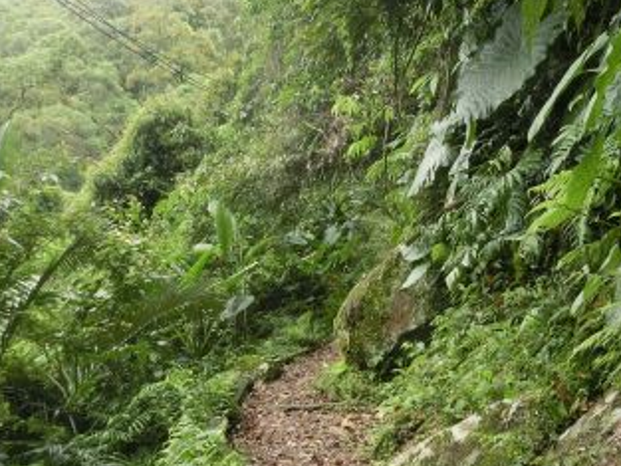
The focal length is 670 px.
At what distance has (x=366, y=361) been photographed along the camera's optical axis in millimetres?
4857

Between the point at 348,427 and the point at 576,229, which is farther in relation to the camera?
the point at 348,427

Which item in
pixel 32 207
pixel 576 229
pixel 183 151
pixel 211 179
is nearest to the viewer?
pixel 576 229

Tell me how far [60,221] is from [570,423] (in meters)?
3.94

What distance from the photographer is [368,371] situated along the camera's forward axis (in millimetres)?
4810

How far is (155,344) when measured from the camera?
6.30m

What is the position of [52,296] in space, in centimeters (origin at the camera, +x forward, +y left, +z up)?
(524, 204, -51)

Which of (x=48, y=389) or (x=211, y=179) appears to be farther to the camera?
(x=211, y=179)

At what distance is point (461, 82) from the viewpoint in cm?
410

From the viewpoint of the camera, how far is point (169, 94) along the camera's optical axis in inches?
580

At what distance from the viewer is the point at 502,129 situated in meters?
4.48

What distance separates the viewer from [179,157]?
495 inches

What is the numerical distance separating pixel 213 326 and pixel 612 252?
16.9 feet

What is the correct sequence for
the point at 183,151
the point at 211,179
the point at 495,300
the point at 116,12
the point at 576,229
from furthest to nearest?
the point at 116,12 > the point at 183,151 > the point at 211,179 > the point at 495,300 > the point at 576,229

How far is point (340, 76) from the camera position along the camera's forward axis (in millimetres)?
8376

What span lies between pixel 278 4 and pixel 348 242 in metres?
2.73

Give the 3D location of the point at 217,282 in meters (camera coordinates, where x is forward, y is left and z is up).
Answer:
(6.38, 0.89, -0.48)

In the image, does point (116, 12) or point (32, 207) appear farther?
point (116, 12)

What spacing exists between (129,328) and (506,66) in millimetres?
3620

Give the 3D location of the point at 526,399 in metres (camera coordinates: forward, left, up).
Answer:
(2.85, -0.93, -0.72)

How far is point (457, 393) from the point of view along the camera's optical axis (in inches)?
136

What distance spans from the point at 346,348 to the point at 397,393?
1.02 metres

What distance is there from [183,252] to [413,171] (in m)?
3.73
